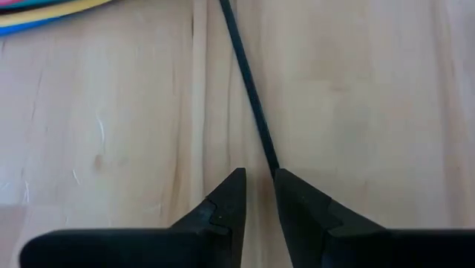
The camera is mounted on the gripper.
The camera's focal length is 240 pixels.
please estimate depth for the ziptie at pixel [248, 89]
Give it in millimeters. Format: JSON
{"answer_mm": 119}
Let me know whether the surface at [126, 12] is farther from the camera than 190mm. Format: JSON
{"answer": false}
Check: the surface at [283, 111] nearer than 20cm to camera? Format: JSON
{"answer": true}
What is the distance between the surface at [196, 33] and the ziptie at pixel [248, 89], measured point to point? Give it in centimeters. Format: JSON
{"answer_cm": 4.0}
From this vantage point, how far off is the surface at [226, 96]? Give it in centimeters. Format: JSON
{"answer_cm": 11.9}
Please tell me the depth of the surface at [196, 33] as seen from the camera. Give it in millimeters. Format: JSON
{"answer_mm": 124}
